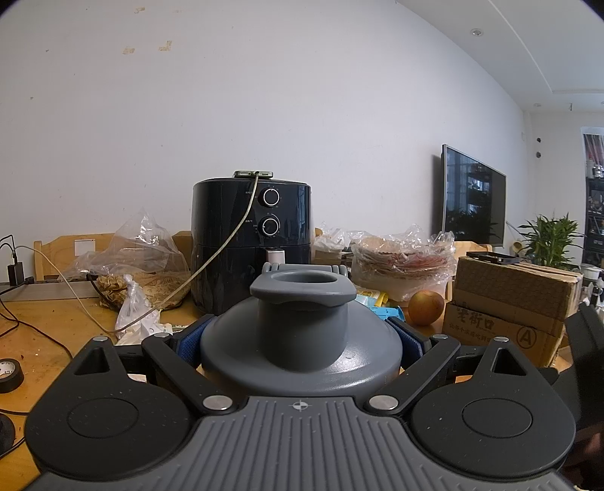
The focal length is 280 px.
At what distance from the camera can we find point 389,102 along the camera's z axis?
1.19 meters

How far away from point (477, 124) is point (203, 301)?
6.911 ft

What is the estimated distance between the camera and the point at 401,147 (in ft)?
4.14

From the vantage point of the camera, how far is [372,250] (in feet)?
2.11

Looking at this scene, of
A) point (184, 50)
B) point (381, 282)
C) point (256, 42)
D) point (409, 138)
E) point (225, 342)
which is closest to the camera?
point (225, 342)

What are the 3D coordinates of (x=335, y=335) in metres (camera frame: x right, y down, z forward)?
(0.012, 0.026, 0.090)

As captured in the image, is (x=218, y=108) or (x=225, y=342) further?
(x=218, y=108)

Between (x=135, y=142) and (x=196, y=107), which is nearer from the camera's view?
(x=135, y=142)

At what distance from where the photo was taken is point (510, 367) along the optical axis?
7.2cm

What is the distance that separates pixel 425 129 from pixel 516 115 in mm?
1921

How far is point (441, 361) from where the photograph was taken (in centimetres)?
7.9

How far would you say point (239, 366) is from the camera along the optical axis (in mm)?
90

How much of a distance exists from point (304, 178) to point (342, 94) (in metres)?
0.44

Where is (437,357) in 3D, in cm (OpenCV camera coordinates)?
(4.6, 3.4, 8.1)

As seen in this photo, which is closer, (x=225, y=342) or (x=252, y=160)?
(x=225, y=342)

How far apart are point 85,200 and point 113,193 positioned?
0.347ft

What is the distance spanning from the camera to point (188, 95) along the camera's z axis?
31.43 inches

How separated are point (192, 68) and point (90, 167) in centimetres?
48.9

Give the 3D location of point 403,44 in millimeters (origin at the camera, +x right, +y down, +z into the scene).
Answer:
(600, -1214, 1194)

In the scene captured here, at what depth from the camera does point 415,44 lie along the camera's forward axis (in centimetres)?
123.6

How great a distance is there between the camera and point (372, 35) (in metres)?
1.09

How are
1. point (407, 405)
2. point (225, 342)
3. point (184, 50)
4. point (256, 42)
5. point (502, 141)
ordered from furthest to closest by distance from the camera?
1. point (502, 141)
2. point (256, 42)
3. point (184, 50)
4. point (225, 342)
5. point (407, 405)

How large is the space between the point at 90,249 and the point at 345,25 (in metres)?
1.45
